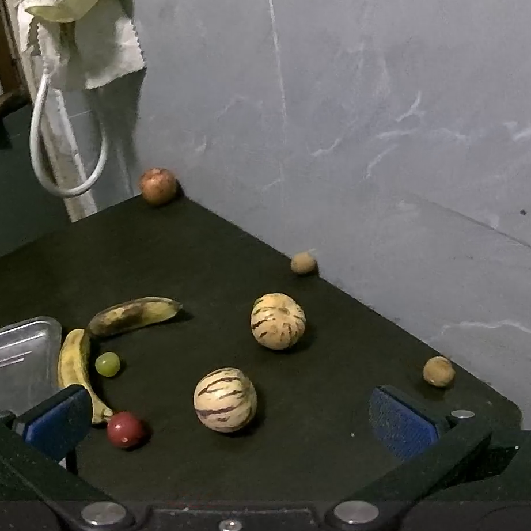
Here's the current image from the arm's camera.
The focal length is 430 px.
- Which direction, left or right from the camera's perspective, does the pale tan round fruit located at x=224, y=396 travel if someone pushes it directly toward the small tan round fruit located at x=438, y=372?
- right
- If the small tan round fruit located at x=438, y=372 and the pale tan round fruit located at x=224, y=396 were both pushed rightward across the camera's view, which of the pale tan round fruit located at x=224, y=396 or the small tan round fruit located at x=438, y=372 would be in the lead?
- the small tan round fruit
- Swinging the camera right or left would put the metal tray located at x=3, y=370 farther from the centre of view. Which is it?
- right
